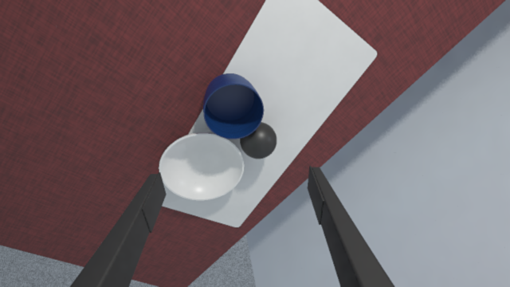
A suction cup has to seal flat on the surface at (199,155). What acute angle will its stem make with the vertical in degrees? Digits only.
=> 0
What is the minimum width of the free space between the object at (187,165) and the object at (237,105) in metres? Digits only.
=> 0.011
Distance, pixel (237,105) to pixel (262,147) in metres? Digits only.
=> 0.087
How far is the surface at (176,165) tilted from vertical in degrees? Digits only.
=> 53
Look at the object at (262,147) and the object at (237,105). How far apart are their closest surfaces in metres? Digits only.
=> 0.006
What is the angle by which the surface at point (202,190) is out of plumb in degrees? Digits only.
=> 36
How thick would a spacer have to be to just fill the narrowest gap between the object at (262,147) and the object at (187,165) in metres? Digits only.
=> 0.005
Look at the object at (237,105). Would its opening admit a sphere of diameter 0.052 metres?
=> Yes.
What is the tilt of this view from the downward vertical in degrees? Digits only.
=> 34
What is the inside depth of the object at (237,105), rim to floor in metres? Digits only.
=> 0.058
